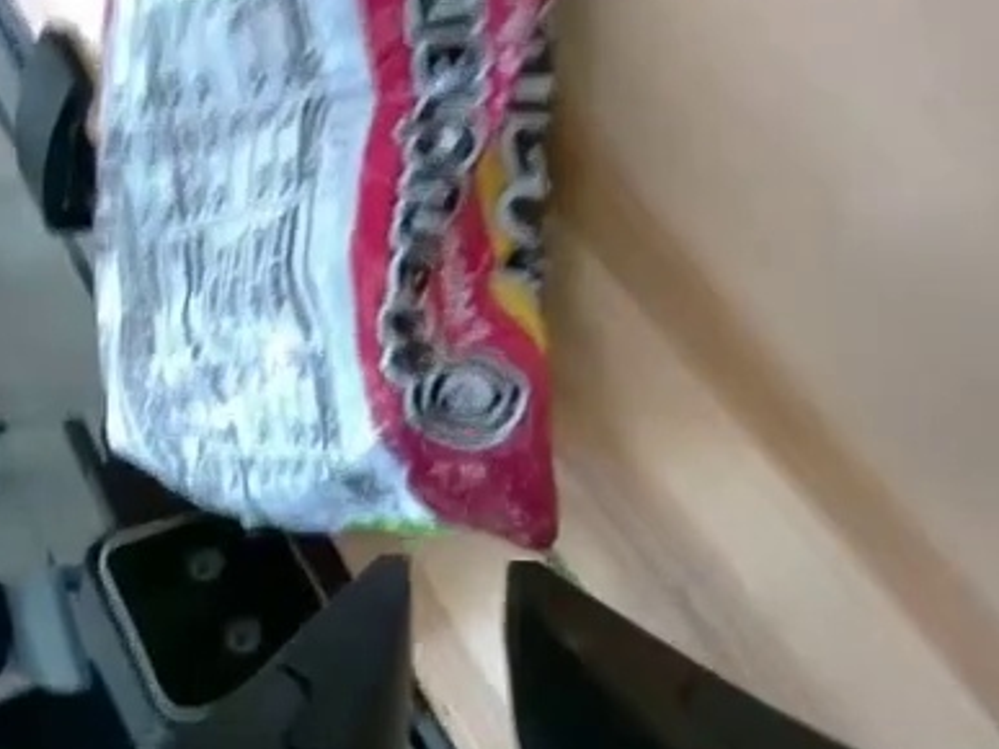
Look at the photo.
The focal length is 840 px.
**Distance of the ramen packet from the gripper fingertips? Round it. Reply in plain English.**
It measures 0.07 m.

